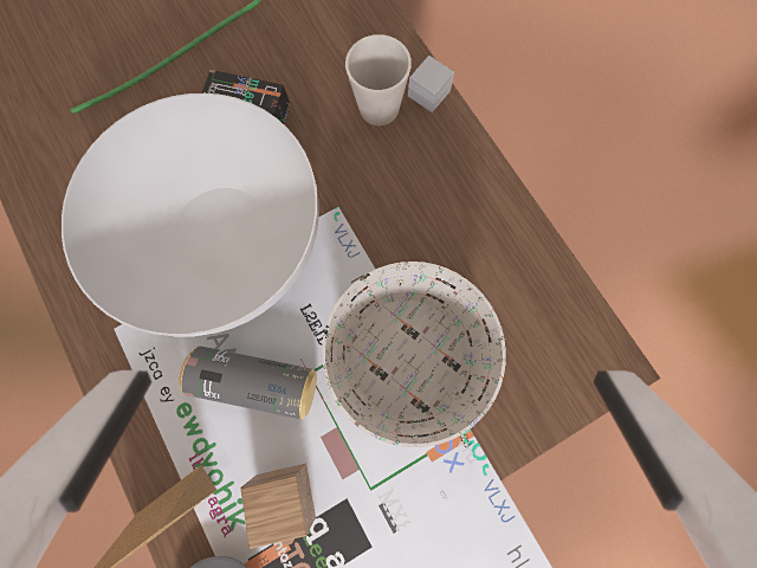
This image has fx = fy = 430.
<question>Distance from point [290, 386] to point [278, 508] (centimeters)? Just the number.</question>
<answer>11.3</answer>
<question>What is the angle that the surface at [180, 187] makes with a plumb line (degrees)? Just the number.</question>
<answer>62</answer>
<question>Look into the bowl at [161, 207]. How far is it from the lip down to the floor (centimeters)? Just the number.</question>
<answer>8.7</answer>
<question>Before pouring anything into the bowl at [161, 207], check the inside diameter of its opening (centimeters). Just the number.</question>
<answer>25.5</answer>
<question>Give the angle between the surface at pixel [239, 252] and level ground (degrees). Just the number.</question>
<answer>0</answer>
